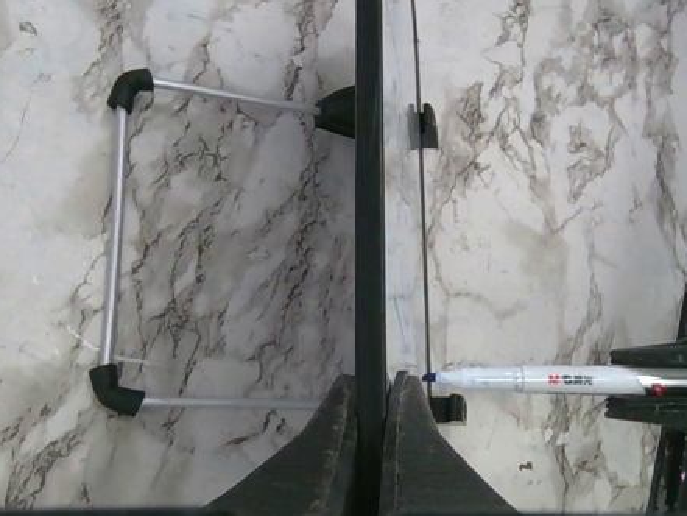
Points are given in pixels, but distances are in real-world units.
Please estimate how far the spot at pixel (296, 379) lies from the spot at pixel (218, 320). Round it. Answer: The direct distance between the spot at pixel (296, 379) and the spot at pixel (218, 320) works out to 5 cm.
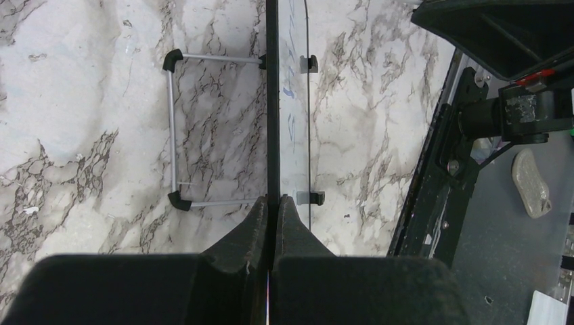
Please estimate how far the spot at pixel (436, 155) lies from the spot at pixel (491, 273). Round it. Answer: The direct distance between the spot at pixel (436, 155) and the spot at pixel (491, 273) works out to 27 cm.
